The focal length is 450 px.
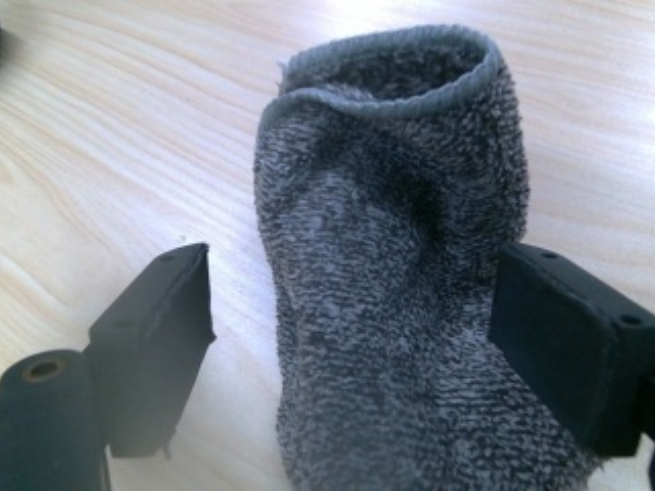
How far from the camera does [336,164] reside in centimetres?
12.6

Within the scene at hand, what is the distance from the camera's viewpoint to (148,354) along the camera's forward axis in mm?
69

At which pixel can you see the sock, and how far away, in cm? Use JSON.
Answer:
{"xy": [391, 287], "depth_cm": 11.5}

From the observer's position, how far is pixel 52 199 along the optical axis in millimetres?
208

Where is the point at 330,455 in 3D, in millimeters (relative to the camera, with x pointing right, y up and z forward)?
(1, -49, 105)

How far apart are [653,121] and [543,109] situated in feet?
0.141

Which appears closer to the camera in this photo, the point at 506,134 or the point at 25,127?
the point at 506,134

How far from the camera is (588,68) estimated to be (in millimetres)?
209

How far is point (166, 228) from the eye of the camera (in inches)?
7.53

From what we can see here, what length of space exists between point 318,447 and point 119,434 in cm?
5.1

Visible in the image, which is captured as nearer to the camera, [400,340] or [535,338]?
[535,338]

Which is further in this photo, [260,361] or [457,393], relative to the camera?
[260,361]

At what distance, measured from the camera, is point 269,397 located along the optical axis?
0.151m

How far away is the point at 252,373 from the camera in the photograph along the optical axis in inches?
6.13

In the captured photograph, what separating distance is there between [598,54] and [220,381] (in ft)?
0.731

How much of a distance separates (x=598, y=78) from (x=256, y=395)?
202 millimetres

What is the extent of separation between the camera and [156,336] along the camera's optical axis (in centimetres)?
7.1

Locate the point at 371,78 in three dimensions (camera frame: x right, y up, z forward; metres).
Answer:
(0.012, 0.046, 0.124)
